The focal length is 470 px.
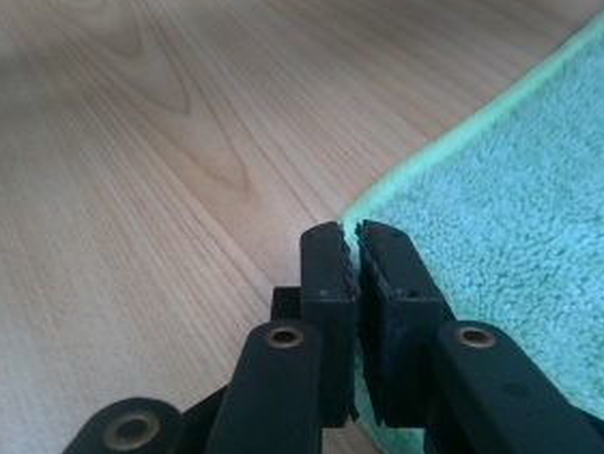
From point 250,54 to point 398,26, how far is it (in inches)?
2.21

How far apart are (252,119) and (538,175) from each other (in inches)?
3.49

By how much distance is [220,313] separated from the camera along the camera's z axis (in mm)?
116

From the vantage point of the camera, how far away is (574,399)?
3.24 inches

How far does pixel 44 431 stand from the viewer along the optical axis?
104 mm

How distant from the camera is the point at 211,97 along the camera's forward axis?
161 millimetres

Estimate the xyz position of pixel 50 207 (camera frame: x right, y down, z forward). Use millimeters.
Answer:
(-75, -6, 140)

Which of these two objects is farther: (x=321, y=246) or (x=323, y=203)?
(x=323, y=203)

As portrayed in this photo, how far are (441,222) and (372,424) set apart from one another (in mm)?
59

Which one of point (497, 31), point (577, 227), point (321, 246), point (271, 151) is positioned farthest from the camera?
point (497, 31)

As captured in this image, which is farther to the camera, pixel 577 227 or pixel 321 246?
pixel 577 227

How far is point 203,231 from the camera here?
130 millimetres

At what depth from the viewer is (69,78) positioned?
0.173 metres

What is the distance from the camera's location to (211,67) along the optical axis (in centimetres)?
17.0

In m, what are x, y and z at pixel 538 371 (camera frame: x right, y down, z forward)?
(0.032, 0.020, 0.062)

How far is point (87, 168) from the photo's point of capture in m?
0.147

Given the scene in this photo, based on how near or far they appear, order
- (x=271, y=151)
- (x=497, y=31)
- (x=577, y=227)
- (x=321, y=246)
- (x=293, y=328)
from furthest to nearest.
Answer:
1. (x=497, y=31)
2. (x=271, y=151)
3. (x=577, y=227)
4. (x=321, y=246)
5. (x=293, y=328)

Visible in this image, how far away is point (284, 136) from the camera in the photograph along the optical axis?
5.83 inches

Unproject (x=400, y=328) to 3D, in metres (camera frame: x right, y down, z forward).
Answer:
(0.016, 0.016, 0.075)

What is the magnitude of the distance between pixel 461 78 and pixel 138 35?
12.3 cm

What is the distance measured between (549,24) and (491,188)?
3.22 inches

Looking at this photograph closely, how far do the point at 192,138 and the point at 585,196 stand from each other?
11.8 centimetres

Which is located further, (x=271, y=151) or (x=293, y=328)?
(x=271, y=151)
